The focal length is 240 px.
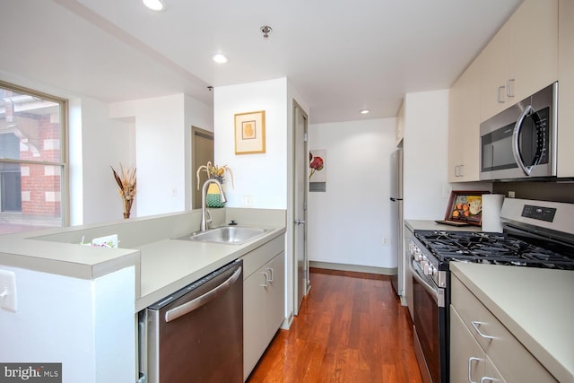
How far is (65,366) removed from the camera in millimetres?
665

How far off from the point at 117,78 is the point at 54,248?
8.22ft

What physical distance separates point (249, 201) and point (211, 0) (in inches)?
59.4

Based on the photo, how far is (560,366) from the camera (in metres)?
0.52

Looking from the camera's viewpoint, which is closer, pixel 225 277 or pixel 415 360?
pixel 225 277

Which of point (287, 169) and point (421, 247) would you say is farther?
point (287, 169)

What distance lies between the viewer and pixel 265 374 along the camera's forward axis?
165cm

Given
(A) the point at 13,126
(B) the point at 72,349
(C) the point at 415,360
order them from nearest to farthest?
1. (B) the point at 72,349
2. (C) the point at 415,360
3. (A) the point at 13,126

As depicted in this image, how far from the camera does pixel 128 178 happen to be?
3.60 m

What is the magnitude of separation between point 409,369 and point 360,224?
6.90 ft

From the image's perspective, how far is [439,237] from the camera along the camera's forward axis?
5.49 ft

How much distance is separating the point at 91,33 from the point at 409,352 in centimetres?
343

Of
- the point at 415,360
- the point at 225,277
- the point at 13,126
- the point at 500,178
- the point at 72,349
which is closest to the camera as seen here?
the point at 72,349

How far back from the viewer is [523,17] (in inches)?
49.1

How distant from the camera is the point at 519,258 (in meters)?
1.15

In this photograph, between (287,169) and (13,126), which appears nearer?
(287,169)

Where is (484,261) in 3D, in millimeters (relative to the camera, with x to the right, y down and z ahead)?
(934, 330, 1140)

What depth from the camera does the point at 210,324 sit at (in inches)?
43.3

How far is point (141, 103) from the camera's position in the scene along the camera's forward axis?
3213 mm

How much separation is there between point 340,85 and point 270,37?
1.01 m

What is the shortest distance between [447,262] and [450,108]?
187 centimetres

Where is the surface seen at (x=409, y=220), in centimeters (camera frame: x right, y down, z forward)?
(128, 30, 252)

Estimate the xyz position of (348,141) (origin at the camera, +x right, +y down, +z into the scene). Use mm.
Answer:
(942, -770, 3701)
